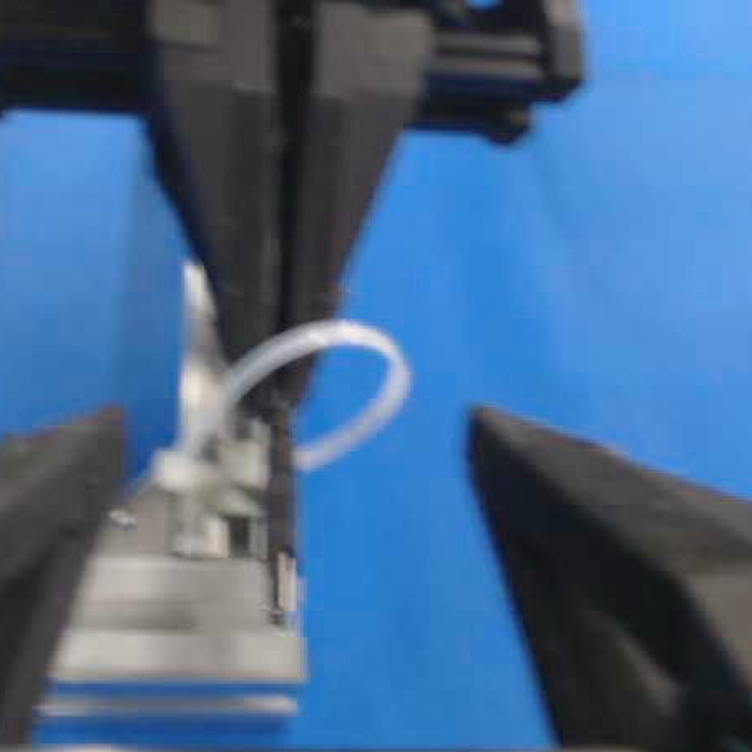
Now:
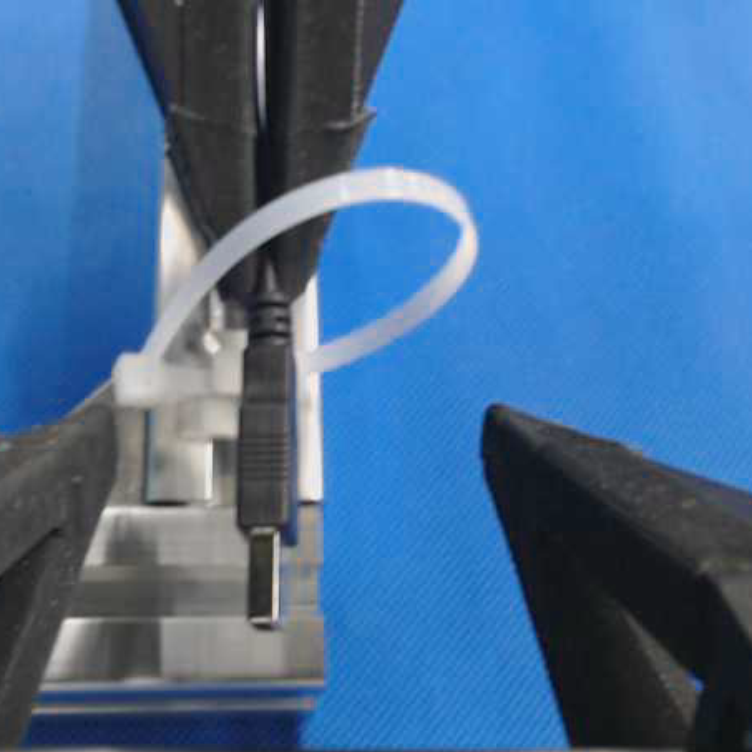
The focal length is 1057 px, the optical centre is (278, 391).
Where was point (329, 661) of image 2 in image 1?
[304, 689]
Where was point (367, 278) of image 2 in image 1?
[333, 419]
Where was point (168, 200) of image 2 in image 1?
[192, 354]
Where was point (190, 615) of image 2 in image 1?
[206, 634]
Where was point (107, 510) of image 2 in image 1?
[148, 561]
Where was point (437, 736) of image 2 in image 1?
[384, 744]
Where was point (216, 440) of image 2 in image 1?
[229, 517]
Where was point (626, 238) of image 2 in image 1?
[525, 397]
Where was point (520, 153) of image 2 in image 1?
[447, 335]
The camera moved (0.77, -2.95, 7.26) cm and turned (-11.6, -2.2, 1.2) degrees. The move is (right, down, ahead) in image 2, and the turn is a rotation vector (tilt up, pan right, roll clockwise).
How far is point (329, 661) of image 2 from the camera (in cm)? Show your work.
Same point in image 1: (304, 689)
Lens distortion: small
With the camera's turn undone = (304, 689) rotated by (11.6, 2.2, -1.2) degrees = (347, 467)
Shift in y = 467 - 661 = -194 px
Pixels from centre = 467 - 391 = 76 px
Depth = (focal length · move down - pixels from centre · move ahead) / shift = (1057 · (-2.95) - 76 · 7.26) / (-194) = (-3118.15 - 551.76) / (-194) = -3669.91 / (-194) = 18.9 cm
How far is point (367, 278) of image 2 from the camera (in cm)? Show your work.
Same point in image 1: (333, 419)
Lens distortion: small
With the camera's turn undone = (333, 419) rotated by (11.6, 2.2, -1.2) degrees = (373, 201)
Shift in y = 201 - 278 = -77 px
Pixels from centre = 201 - 391 = -190 px
Depth = (focal length · move down - pixels from centre · move ahead) / shift = (1057 · (-2.95) - (-190) · 7.26) / (-77) = (-3118.15 - (-1379.4)) / (-77) = -1738.75 / (-77) = 22.6 cm
